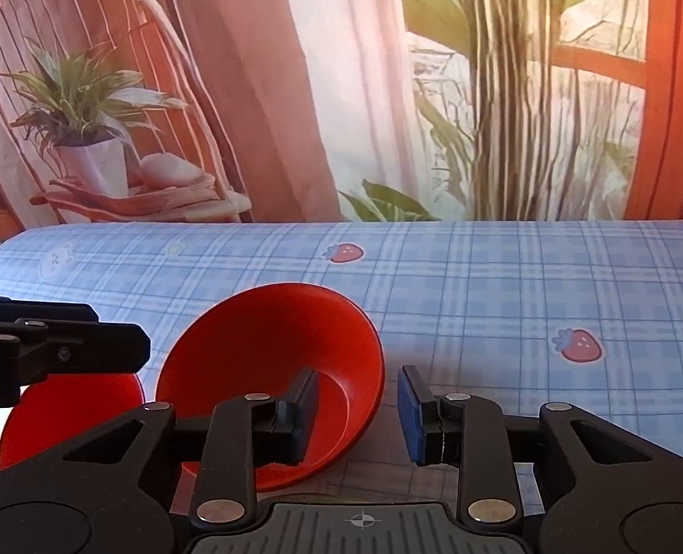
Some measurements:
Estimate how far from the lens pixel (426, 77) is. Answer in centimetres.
35.5
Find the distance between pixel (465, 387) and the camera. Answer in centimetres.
25.2
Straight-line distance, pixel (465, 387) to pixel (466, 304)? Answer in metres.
0.064
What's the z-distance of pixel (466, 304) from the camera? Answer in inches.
11.6
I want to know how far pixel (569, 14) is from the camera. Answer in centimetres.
27.1
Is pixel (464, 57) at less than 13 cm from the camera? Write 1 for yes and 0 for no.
0
